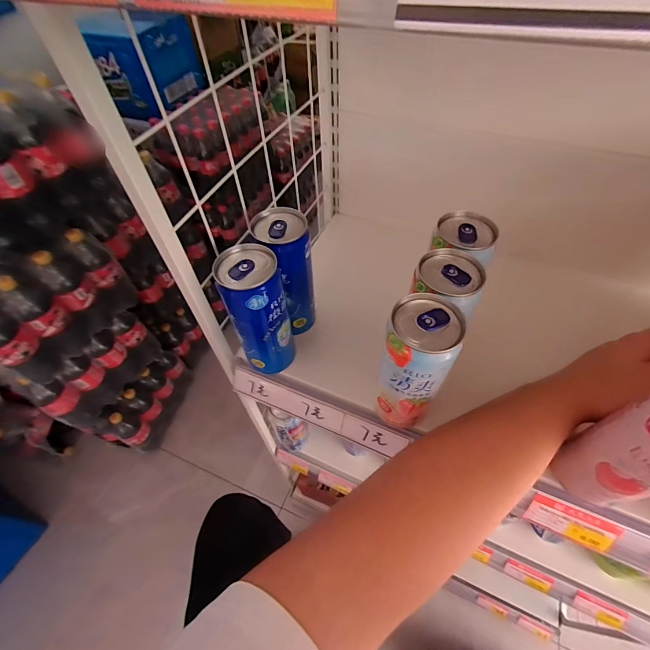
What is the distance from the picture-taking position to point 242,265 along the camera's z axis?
276mm

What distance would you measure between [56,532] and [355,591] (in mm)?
1250

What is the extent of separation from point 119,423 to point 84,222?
1.839ft

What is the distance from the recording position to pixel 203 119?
1.00 m

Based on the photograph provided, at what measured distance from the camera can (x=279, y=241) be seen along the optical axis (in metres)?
0.30

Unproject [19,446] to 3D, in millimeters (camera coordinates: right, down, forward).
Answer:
(-915, 363, 990)

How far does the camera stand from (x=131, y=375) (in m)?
1.00

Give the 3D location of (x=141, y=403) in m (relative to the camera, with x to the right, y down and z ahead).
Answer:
(-0.579, 0.250, 1.047)

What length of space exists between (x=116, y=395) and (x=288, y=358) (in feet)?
2.79

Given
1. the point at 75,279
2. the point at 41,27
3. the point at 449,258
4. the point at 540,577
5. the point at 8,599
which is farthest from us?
the point at 8,599

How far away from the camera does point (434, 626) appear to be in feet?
2.76

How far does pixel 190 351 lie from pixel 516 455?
3.840 feet

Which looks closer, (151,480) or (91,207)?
(91,207)

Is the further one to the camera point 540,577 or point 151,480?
point 151,480

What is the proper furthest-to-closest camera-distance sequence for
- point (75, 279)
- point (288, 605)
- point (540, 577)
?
1. point (75, 279)
2. point (540, 577)
3. point (288, 605)

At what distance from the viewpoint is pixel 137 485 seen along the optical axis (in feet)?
3.56

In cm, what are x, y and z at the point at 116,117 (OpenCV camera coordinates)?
(-11.6, -11.5, 18.4)

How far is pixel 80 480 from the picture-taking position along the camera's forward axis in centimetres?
108.0

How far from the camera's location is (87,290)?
0.77 metres

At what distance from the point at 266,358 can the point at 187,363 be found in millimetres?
987

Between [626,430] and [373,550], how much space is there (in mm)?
193

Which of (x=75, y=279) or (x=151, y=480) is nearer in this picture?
(x=75, y=279)

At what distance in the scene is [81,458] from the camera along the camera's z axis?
3.618 ft
